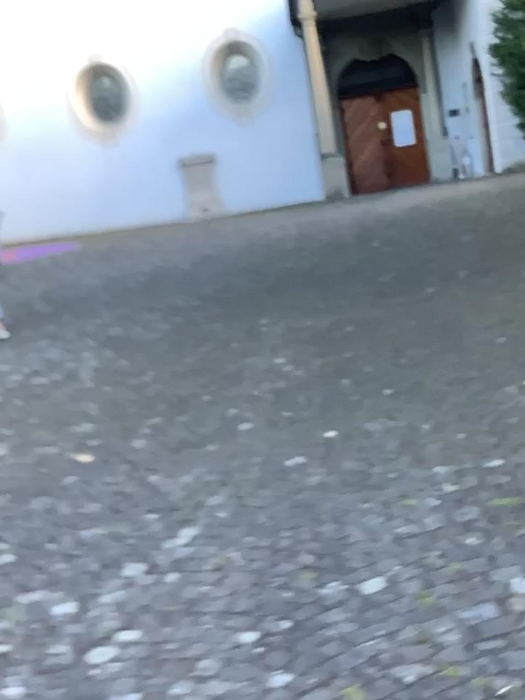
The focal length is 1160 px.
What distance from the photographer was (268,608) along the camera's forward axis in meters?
3.47

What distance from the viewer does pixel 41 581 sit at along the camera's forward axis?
4019 mm

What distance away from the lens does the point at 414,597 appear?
3364mm

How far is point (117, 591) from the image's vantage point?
381 centimetres

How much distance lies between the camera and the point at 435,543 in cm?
376

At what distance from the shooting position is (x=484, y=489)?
4.20 m

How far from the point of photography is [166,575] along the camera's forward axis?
388 centimetres
